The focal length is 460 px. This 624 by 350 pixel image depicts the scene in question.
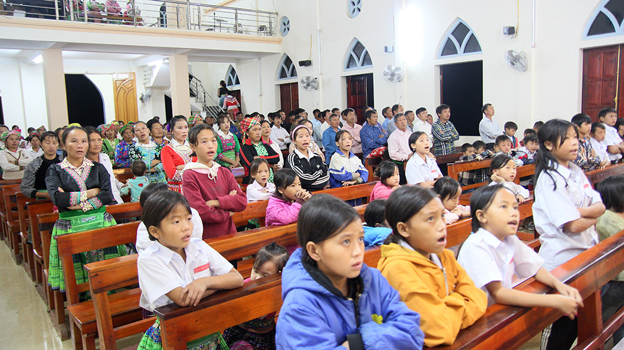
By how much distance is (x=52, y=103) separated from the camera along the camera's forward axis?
10.4 metres

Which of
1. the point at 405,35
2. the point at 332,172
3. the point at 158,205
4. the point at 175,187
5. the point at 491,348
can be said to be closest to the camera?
the point at 491,348

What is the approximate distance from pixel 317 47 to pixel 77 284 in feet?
35.5

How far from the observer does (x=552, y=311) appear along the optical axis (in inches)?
74.9

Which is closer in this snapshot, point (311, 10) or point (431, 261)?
point (431, 261)

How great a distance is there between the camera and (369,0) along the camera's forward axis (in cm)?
1145

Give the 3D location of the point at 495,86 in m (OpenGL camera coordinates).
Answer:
(3.71, 1.80, -9.40)

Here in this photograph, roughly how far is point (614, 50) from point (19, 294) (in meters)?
9.27

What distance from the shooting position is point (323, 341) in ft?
4.34

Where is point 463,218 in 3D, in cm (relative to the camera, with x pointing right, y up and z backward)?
(118, -34, -359)

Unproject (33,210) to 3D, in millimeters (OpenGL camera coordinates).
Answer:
(-2464, -312, -4098)

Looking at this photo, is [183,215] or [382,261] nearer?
[382,261]

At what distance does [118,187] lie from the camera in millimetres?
5023

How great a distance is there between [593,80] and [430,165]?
5466 millimetres

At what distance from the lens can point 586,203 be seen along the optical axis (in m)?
2.57

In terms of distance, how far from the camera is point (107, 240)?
306 cm

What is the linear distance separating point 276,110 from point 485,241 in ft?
43.2

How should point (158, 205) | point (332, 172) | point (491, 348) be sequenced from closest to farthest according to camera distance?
point (491, 348)
point (158, 205)
point (332, 172)

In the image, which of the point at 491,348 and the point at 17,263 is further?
the point at 17,263

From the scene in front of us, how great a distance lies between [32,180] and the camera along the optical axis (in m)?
4.32

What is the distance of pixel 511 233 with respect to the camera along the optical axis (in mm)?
1975

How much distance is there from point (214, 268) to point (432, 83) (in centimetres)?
920

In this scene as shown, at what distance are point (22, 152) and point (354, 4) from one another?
840 centimetres
